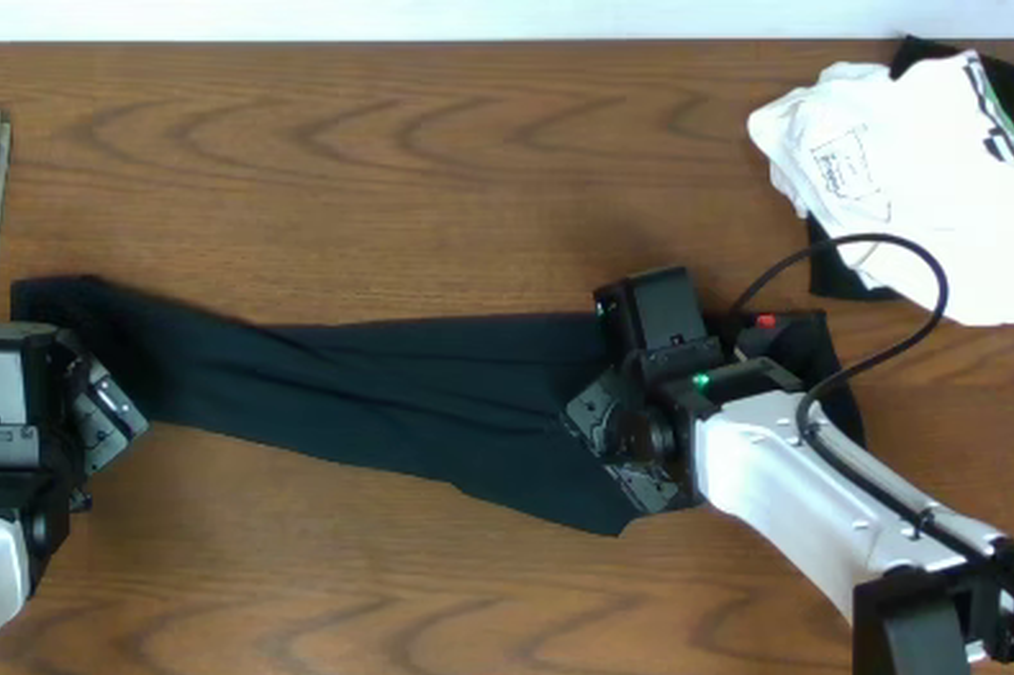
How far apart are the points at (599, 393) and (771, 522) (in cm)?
25.9
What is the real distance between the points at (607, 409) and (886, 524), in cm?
33.4
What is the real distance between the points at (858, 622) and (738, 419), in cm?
16.7
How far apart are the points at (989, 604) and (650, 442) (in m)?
0.211
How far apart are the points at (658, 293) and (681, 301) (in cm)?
1.5
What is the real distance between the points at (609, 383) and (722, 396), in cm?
19.3
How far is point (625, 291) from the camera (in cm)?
73.1
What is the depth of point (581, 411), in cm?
83.6
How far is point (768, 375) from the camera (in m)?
0.656
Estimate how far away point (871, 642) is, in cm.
47.1
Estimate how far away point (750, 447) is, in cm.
59.9
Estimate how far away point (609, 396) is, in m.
0.836
